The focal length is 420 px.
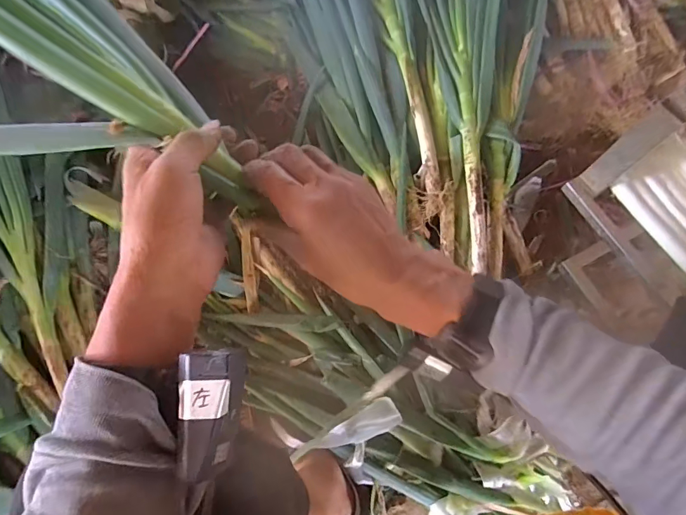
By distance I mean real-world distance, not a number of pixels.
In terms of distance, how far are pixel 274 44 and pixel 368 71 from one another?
0.27 meters

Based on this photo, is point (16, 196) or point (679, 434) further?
point (16, 196)

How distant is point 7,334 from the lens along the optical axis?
2.077 ft

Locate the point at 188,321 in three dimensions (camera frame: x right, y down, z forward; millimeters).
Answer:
(-97, 41, 263)

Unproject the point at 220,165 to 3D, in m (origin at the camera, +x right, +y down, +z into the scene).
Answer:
(-0.095, -0.072, 0.326)

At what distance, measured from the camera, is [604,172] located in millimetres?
659

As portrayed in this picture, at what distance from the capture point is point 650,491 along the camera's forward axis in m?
0.25

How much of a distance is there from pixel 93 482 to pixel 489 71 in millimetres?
863

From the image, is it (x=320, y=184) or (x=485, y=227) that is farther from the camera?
(x=485, y=227)

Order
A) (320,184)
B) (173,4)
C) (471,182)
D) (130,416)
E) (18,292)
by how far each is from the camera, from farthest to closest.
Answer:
(173,4), (471,182), (18,292), (320,184), (130,416)

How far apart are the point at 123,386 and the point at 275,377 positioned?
1.655ft

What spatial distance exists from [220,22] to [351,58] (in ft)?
1.25

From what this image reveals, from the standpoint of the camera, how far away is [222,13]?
1014 millimetres

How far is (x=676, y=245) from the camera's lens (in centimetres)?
64.6

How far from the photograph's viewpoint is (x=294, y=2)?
914mm

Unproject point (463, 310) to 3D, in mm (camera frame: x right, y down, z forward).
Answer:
(82, 36, 283)

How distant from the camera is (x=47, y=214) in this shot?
0.70 metres

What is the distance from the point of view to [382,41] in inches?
33.77

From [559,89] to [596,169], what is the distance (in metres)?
0.33

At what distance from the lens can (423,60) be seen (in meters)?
0.84

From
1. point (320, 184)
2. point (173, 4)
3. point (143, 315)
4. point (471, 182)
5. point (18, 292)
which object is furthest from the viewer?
point (173, 4)

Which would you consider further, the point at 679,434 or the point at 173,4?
the point at 173,4

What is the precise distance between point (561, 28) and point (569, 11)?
0.04 m
